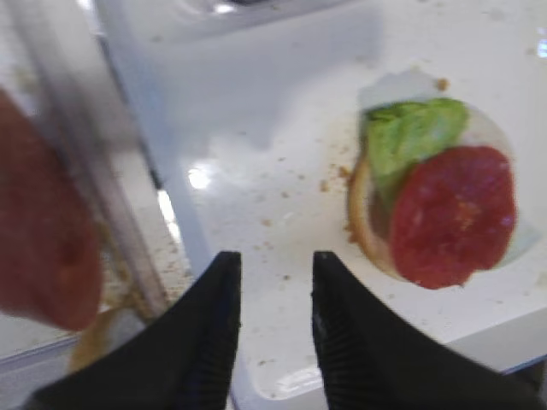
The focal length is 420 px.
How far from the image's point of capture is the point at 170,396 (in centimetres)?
5.4

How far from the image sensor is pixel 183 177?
0.613ft

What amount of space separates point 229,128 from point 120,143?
0.152 feet

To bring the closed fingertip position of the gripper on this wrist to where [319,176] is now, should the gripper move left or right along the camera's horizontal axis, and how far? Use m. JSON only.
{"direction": "right", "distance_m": 0.020}

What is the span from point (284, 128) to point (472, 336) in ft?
0.60

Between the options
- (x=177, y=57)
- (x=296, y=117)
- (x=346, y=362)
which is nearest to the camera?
(x=346, y=362)

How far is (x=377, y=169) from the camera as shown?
0.635 feet

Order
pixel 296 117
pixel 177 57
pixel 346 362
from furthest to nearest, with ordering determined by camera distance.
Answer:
pixel 296 117 > pixel 177 57 > pixel 346 362

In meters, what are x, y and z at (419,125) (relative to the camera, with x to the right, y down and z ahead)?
(0.062, -0.025, 0.181)

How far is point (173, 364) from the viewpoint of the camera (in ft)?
0.21

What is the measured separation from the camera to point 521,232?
0.24m

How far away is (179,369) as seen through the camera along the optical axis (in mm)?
63

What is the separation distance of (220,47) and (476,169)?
12.5 cm

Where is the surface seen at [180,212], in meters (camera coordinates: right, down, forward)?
(-0.043, 0.013, 0.192)

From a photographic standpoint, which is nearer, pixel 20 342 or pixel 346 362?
pixel 346 362

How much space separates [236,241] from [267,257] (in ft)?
0.06

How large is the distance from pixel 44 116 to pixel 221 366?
0.425 feet

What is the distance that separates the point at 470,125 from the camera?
19.9cm

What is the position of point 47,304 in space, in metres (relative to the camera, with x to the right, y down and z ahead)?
(-0.067, 0.035, 0.124)

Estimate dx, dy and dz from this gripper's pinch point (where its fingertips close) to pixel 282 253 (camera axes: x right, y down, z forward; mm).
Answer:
(3, 7, 91)

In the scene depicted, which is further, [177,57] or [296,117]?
[296,117]

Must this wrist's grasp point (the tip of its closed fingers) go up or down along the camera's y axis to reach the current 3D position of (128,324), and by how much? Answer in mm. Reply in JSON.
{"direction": "down", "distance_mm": 30}

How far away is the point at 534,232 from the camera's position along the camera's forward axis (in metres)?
0.25

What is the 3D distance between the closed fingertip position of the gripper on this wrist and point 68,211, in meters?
0.08

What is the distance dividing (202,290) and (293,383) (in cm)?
17.8

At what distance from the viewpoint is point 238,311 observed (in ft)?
0.38

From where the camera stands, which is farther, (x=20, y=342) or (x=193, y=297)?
(x=20, y=342)
